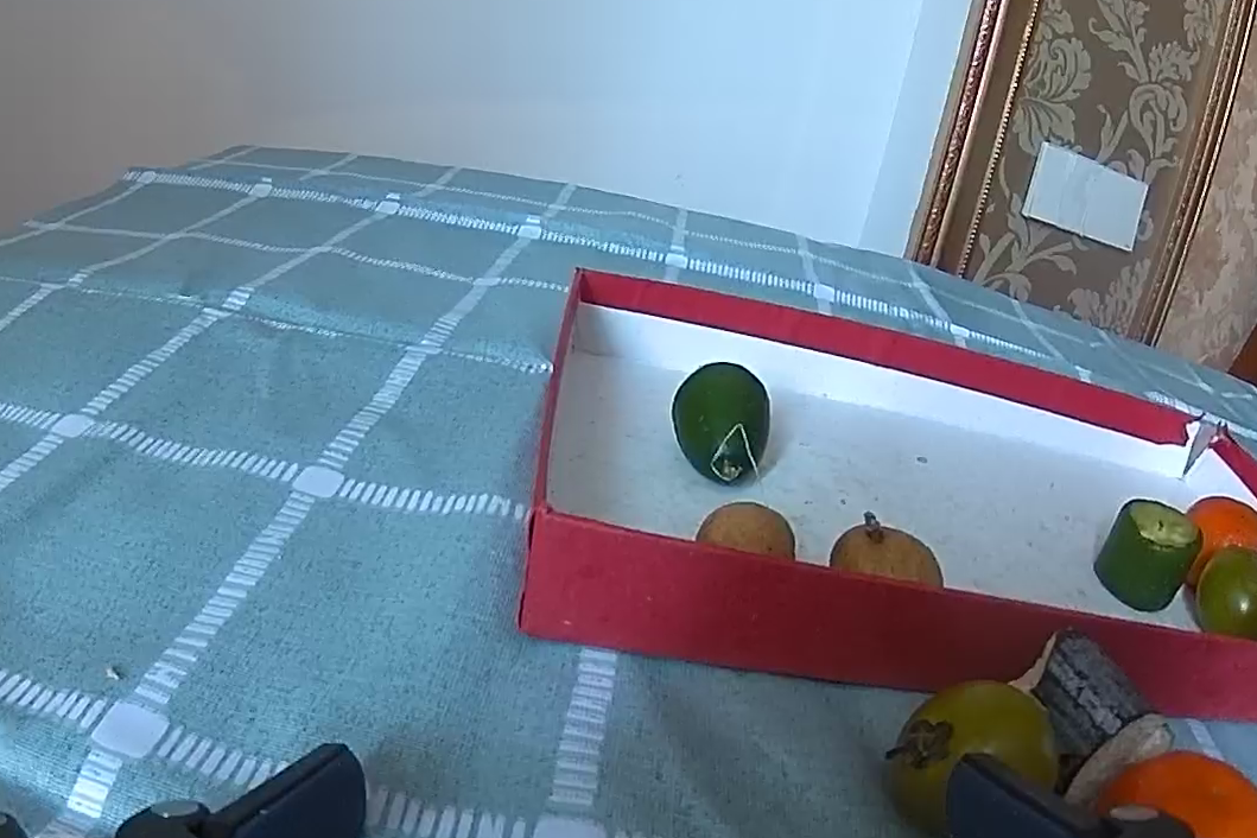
Operator: Determine whether the dark green fruit seen at <722, 414> is wider than 0.01 m. Answer in JSON.
Robot: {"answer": true}
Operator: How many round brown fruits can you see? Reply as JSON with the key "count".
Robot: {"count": 2}
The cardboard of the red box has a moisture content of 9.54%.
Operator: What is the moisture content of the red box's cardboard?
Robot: The red box's cardboard has a moisture content of 9.54%.
Operator: dist the dark bark-like chunk seen at <1096, 680> to the checked tablecloth seen at <203, 505> in meters? Answer in JSON.
Robot: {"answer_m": 0.224}
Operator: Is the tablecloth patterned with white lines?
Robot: Yes, white lines cross the tablecloth in a checked pattern.
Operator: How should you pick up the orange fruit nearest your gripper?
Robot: Grip it gently to avoid bruising.
